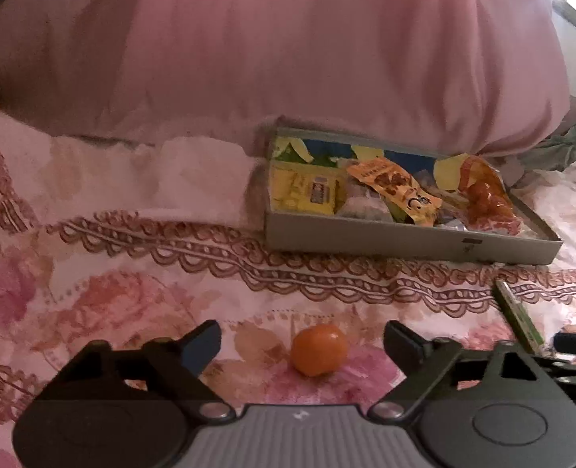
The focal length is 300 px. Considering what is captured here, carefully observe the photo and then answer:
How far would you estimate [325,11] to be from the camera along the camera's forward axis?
1.369 ft

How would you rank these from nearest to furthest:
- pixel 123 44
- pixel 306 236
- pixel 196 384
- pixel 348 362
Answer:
pixel 196 384 → pixel 348 362 → pixel 306 236 → pixel 123 44

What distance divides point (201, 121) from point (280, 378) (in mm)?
427

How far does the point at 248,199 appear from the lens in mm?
262

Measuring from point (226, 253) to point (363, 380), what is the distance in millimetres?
137

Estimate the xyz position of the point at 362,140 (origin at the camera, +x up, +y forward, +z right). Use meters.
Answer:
(0.147, 0.434, 0.113)

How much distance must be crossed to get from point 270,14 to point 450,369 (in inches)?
21.93

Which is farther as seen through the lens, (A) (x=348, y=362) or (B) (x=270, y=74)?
(B) (x=270, y=74)

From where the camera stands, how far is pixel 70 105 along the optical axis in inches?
18.64

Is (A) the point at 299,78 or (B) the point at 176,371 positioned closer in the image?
(B) the point at 176,371

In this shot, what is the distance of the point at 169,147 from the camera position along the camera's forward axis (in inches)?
12.39

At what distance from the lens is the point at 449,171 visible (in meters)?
0.43

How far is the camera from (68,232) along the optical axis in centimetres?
20.5

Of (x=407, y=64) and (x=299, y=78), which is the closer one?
(x=407, y=64)

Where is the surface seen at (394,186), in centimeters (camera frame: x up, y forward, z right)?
(4.8, 27.6, 10.4)

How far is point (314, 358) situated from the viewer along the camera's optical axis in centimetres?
15.2

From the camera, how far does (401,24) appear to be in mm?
382

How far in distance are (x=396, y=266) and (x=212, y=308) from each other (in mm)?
149

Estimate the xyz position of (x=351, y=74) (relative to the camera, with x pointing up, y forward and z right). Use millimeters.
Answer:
(281, 458, 106)

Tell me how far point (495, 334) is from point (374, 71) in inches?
17.74

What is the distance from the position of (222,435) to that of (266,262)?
18.3 cm

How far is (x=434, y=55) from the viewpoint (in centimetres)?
38.2

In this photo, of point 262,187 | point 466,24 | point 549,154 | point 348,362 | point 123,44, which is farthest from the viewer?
point 549,154
